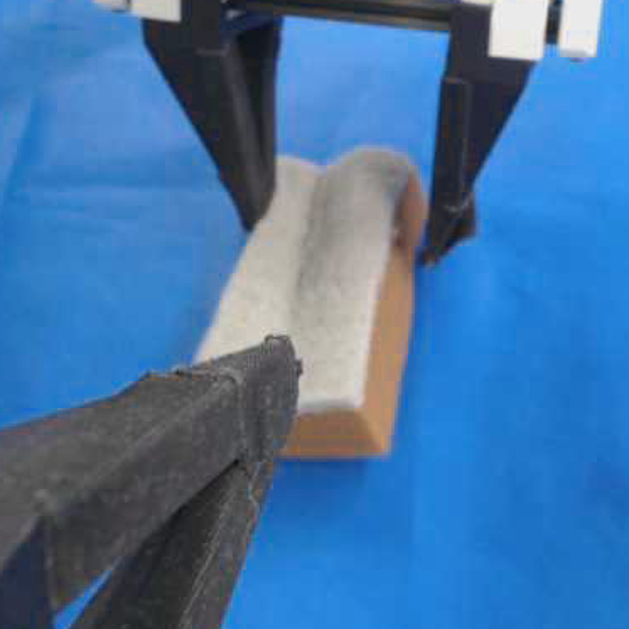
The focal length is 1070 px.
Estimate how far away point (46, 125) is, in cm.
41.5
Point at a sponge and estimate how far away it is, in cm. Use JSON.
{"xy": [322, 277], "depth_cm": 32.0}
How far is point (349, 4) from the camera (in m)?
0.28
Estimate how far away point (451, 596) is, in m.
0.30
